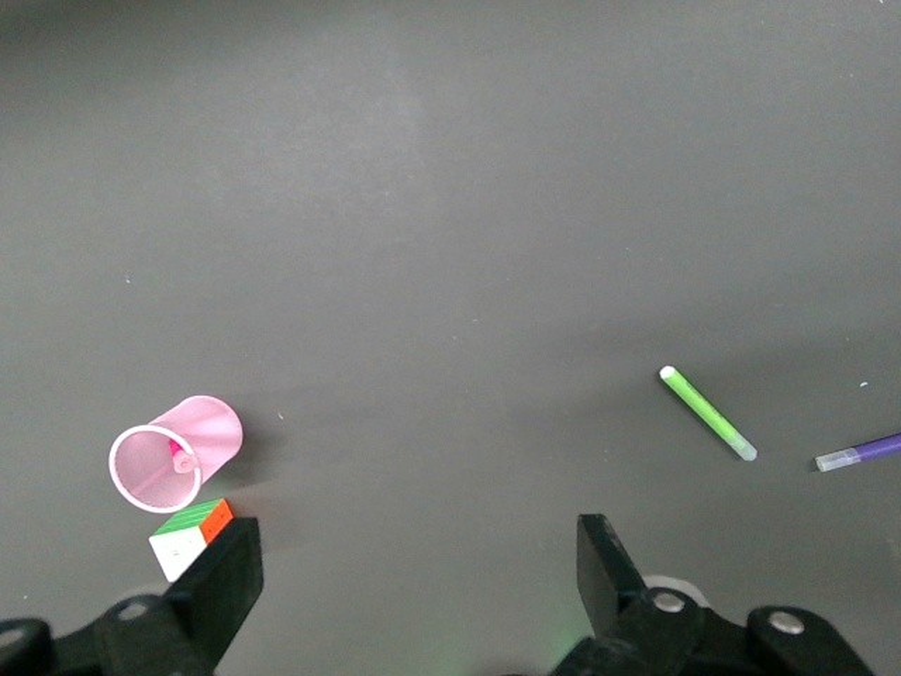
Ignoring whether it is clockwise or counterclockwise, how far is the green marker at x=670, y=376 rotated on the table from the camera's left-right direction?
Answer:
Approximately 43 degrees
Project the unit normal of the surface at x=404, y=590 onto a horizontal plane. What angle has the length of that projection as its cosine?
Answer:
Approximately 90 degrees
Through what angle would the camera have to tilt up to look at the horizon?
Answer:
Approximately 76 degrees
